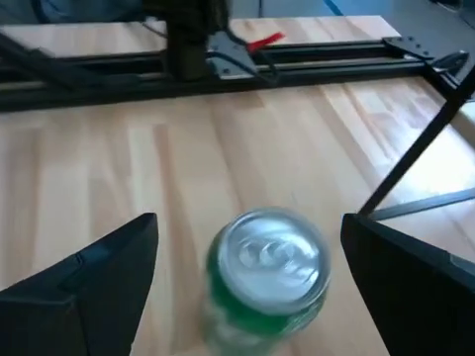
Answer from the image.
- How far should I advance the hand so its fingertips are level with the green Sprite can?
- about 31 millimeters
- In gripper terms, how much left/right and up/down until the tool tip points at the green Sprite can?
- right 8 millimeters, then down 39 millimeters
